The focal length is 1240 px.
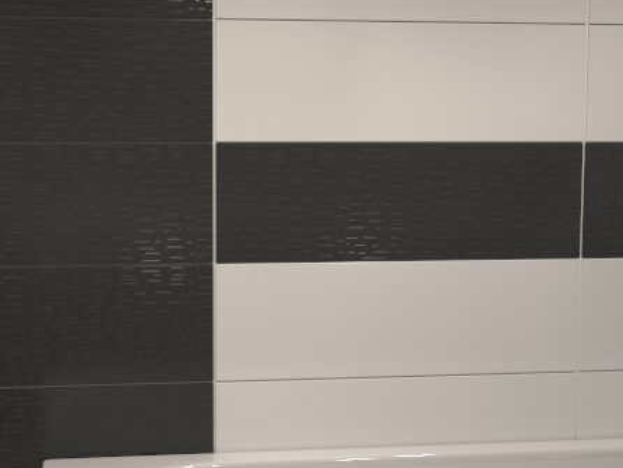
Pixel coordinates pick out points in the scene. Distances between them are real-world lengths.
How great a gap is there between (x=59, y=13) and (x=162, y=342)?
786 mm

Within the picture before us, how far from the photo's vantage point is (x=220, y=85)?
2841 millimetres

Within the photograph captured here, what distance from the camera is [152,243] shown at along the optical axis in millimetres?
2839

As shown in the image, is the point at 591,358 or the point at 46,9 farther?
the point at 591,358

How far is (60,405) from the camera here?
2.83m

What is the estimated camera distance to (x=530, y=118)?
299 centimetres

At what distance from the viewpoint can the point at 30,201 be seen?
278 cm

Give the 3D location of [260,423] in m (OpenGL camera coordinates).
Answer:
(-0.12, -0.45, -2.92)

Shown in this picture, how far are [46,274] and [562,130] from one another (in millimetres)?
1268

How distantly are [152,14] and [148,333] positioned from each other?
73 cm

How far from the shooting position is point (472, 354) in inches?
119

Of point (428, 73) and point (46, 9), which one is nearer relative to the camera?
point (46, 9)

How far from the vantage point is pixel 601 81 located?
3019 mm

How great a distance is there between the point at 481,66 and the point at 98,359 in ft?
3.71

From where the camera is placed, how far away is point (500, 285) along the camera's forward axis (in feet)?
9.88

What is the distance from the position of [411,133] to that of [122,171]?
0.68 metres

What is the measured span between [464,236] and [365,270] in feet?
0.83

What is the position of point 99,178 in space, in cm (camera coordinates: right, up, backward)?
(-48, 13, -280)

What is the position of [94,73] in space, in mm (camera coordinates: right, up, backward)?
(-491, 363, -2784)

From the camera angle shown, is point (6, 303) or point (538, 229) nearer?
point (6, 303)

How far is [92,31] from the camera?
9.10 feet
